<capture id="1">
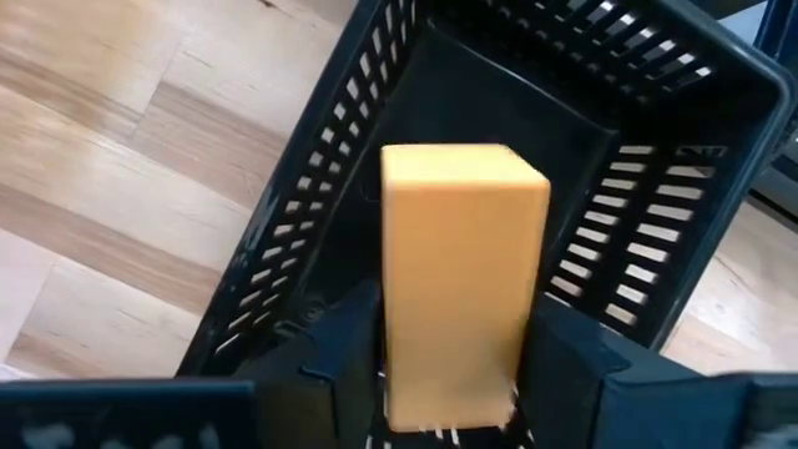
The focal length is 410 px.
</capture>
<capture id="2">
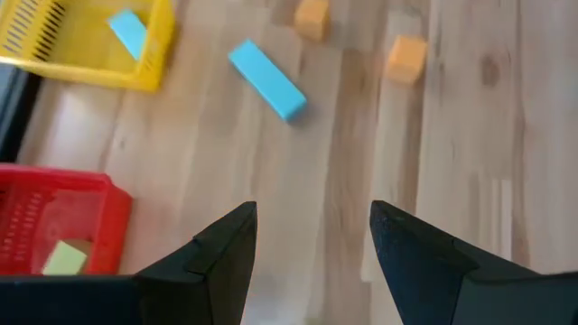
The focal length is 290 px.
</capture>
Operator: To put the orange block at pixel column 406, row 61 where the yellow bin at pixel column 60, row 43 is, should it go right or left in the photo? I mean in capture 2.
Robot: Left.
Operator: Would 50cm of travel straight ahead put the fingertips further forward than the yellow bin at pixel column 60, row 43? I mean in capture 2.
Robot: Yes.
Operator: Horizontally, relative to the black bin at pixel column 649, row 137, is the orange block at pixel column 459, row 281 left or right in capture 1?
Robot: Left.
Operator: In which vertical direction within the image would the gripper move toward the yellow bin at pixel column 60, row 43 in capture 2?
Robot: Up.
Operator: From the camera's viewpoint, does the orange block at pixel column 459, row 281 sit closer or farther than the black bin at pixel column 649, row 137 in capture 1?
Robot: Closer.
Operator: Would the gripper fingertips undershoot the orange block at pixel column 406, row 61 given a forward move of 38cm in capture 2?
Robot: No.
